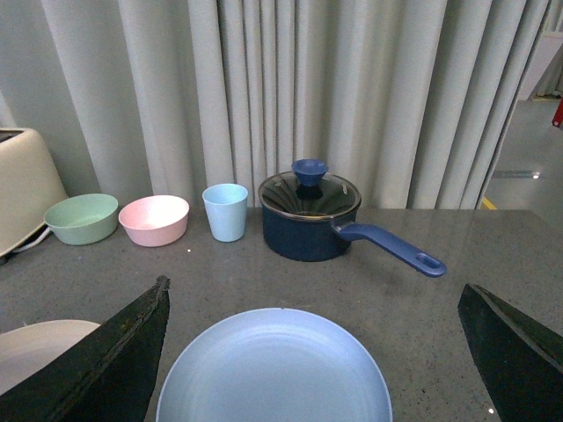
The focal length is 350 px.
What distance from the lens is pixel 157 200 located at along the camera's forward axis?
675 millimetres

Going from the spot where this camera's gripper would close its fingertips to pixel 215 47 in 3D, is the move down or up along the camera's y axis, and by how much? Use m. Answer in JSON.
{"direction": "up", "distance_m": 0.294}

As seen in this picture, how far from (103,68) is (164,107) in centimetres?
12.2

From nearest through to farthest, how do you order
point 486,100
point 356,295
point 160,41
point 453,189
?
point 356,295 → point 160,41 → point 486,100 → point 453,189

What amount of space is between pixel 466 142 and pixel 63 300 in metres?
0.729

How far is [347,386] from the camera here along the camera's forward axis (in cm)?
37.0

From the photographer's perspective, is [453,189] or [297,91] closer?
[297,91]

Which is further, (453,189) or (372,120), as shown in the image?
(453,189)

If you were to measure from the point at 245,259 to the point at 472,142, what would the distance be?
0.479m

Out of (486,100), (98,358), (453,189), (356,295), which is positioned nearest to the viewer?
(98,358)

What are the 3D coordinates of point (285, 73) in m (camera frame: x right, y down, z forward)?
(0.006, -0.241, 0.593)

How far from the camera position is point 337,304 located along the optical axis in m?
0.492

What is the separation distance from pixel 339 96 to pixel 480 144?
290mm

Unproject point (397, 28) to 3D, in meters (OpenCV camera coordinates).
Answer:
(0.195, -0.316, 0.587)

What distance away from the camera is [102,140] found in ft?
2.144

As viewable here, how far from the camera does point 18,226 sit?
573 millimetres

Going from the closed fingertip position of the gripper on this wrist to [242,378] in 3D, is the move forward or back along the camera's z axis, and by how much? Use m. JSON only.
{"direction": "forward", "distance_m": 0.281}

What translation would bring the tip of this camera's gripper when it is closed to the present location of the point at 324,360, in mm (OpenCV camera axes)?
(41, 144, 299)

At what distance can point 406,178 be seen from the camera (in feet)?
2.332

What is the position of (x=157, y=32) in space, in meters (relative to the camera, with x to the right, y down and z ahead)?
(-0.201, -0.296, 0.560)

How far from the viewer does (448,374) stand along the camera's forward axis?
39.5cm

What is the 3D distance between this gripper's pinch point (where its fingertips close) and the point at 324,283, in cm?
44.2

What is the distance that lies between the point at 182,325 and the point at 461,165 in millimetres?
593

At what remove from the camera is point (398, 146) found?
26.34 inches

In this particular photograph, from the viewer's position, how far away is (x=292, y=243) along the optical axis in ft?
1.846

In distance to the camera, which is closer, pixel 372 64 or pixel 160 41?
pixel 160 41

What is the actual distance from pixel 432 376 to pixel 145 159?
24.43 inches
